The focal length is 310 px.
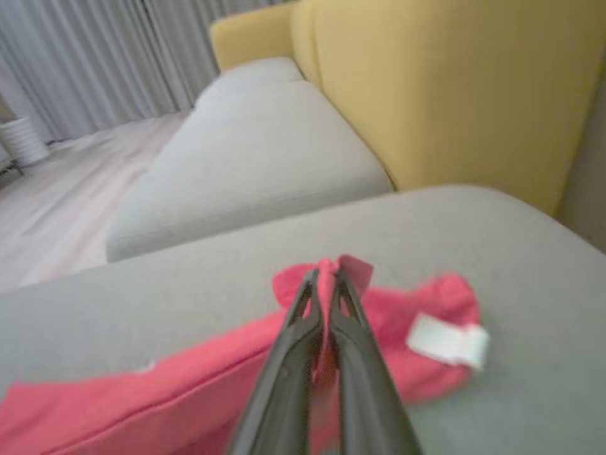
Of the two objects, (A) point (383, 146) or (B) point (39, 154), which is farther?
(B) point (39, 154)

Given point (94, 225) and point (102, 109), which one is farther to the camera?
point (102, 109)

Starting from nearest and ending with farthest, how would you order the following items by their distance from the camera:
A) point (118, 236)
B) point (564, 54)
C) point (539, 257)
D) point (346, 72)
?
point (539, 257) → point (564, 54) → point (118, 236) → point (346, 72)

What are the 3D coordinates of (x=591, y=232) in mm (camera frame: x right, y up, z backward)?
(516, -8, -515)

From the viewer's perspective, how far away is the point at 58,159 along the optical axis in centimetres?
273.0

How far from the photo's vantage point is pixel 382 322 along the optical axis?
204mm

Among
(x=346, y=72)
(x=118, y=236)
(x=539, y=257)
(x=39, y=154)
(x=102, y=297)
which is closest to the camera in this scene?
(x=539, y=257)

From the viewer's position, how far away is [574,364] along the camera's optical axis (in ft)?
0.61

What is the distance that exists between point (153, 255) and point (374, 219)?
11.44 inches

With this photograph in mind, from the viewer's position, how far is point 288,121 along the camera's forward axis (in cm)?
85.1

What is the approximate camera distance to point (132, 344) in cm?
27.6

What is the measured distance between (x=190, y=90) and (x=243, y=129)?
9.550 ft

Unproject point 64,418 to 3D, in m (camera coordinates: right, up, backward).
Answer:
(-0.159, -0.126, -0.200)

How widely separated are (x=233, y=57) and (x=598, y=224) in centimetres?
259.4

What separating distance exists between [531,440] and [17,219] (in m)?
2.35

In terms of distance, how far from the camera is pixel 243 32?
7.872ft

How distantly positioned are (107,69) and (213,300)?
12.268 ft

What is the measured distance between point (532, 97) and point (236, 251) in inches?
19.03

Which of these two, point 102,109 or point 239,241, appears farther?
point 102,109

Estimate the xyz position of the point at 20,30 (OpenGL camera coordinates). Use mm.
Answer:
(-2532, 1766, -2931)

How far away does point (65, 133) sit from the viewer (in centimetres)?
339.3

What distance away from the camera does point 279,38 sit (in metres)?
2.39

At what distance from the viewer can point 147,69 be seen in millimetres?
3209
